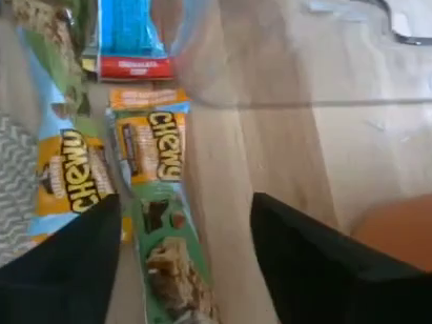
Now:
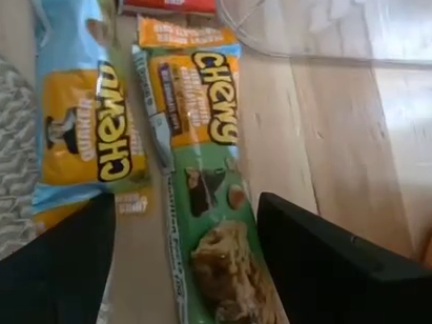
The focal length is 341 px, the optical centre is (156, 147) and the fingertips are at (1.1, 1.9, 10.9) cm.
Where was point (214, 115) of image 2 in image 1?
[162, 160]
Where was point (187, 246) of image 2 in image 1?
[143, 255]
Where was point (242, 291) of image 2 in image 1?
[182, 288]
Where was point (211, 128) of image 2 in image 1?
[159, 171]
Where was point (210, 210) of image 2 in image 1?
[158, 229]
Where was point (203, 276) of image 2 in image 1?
[153, 277]
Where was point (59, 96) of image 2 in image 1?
[42, 155]
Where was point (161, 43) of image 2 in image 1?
[127, 106]
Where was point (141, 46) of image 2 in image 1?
[112, 110]
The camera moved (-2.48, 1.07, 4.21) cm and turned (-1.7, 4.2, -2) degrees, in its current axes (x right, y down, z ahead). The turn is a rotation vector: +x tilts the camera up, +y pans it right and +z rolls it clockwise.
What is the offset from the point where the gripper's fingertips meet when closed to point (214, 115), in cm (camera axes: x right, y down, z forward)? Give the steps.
Same point in image 1: (162, 160)
Lens distortion: small
With the camera's turn undone = (162, 160) rotated by (1.7, -4.2, 2) degrees = (137, 150)
Disparity in x = 137 − 214 = -77 px
Pixels from centre = 137 − 156 = -19 px
Depth = (focal length × move right − pixels from centre × move ahead) ÷ disparity = (341 × (-2.48) − (-19) × 4.21) ÷ (-77) = (-845.68 − (-79.99)) ÷ (-77) = -765.69 ÷ (-77) = 9.9 cm
Right of the camera = (x − centre x) × depth ÷ focal length = (214 − 156) × 9.9 ÷ 341 = 1.7 cm
Down from the camera = (y − centre y) × depth ÷ focal length = (115 − 147) × 9.9 ÷ 341 = -0.9 cm
From the fingertips = (right, down, depth) − fingertips = (1.7, -0.9, 9.9) − (1.1, 1.9, 10.9) = (0.6, -2.8, -1.0) cm
Between the fingers? no
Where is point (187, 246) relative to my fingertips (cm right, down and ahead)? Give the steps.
Same point in image 1: (143, 255)
Lens distortion: small
With the camera's turn undone = (143, 255) rotated by (1.7, -4.2, 2) degrees = (114, 244)
Disparity in x = 114 − 187 = -73 px
Pixels from centre = 114 − 156 = -42 px
Depth = (focal length × move right − pixels from centre × move ahead) ÷ disparity = (341 × (-2.48) − (-42) × 4.21) ÷ (-73) = (-845.68 − (-176.82)) ÷ (-73) = -668.86 ÷ (-73) = 9.2 cm
Right of the camera = (x − centre x) × depth ÷ focal length = (187 − 156) × 9.2 ÷ 341 = 0.8 cm
Down from the camera = (y − centre y) × depth ÷ focal length = (246 − 147) × 9.2 ÷ 341 = 2.7 cm
From the fingertips = (right, down, depth) − fingertips = (0.8, 2.7, 9.2) − (1.1, 1.9, 10.9) = (-0.3, 0.8, -1.7) cm
Between the fingers? yes
